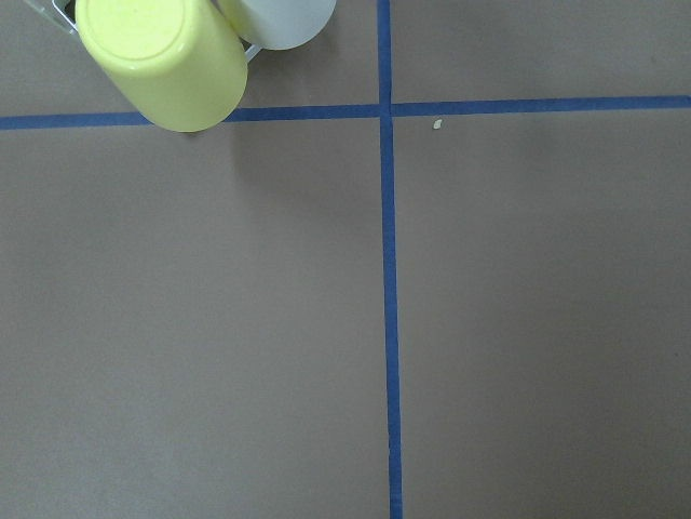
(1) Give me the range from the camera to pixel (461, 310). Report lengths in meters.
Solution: 0.396
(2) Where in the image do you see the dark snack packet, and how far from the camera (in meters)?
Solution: dark snack packet not visible
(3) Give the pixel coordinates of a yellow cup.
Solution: (162, 60)
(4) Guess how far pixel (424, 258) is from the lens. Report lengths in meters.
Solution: 0.394
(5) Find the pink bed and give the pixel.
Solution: not in the image
